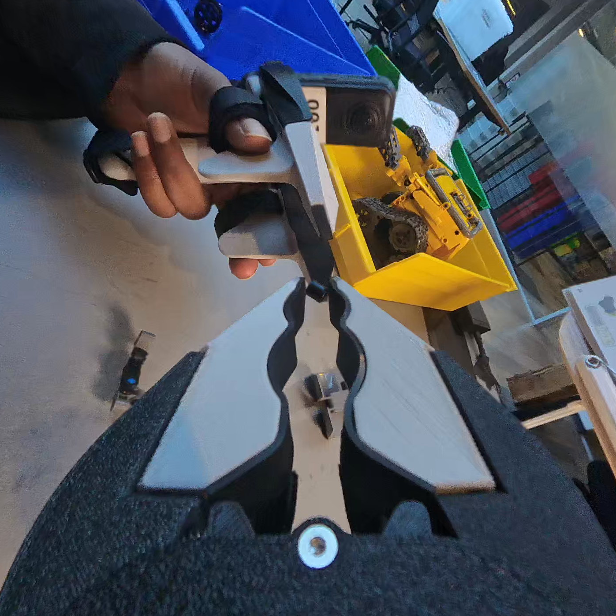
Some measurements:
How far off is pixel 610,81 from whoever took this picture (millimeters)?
The camera is 4193 mm from pixel 610,81.
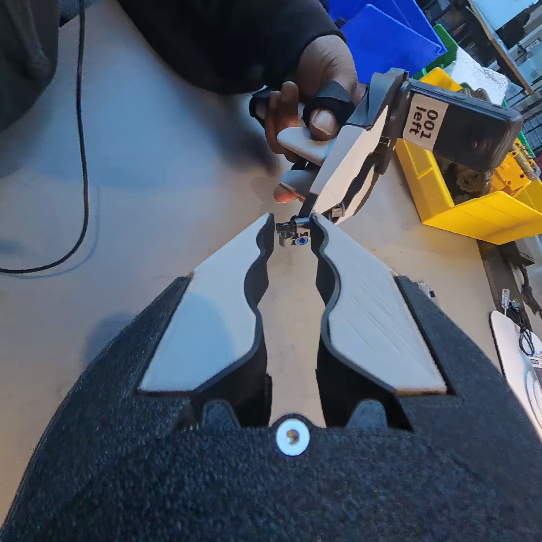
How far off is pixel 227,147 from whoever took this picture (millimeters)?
The camera is 252 mm from pixel 227,147.
